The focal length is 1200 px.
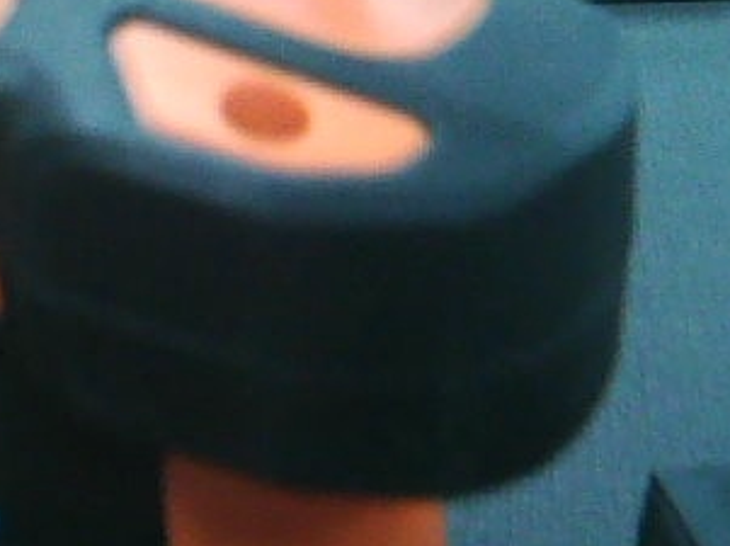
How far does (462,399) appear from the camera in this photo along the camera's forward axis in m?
0.09

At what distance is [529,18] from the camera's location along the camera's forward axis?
10.4cm

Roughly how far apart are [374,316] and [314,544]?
37 mm

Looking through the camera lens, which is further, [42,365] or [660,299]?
[660,299]

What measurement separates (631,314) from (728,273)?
4.3 centimetres

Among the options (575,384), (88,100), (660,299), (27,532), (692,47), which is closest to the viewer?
(88,100)

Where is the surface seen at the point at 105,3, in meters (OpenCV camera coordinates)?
(-0.019, -0.020, 0.087)

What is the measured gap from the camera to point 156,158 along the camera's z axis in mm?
77

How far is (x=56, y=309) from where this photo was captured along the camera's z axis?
8.3cm

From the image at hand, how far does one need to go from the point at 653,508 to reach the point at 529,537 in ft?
0.60

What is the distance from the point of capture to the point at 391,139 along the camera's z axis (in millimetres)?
85

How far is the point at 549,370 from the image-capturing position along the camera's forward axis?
0.09 m

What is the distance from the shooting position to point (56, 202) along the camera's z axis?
78 mm

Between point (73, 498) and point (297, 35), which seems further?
point (73, 498)

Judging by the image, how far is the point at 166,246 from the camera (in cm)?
8.0

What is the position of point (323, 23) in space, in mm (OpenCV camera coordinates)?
(-3, -19, 92)

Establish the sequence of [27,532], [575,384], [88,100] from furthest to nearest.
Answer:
[27,532] → [575,384] → [88,100]

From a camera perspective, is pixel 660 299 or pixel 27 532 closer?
pixel 27 532

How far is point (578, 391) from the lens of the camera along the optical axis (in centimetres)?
9.6

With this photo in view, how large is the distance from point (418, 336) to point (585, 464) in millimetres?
245

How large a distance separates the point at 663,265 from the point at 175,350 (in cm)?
35.2

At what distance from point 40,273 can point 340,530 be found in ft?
0.14

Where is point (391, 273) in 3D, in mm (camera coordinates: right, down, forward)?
(2, 0, 80)
